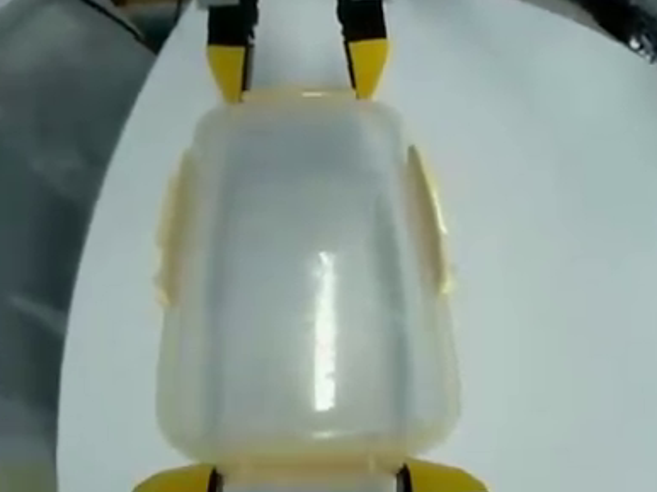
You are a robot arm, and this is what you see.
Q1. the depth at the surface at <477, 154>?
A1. 274 mm.

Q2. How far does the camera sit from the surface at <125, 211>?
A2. 236 mm.

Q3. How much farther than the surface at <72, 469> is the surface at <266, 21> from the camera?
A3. 230 mm.

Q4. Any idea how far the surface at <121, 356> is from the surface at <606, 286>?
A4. 353 mm.

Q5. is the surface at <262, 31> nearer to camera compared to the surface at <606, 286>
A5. No.

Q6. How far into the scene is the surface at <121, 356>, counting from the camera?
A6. 186 mm.

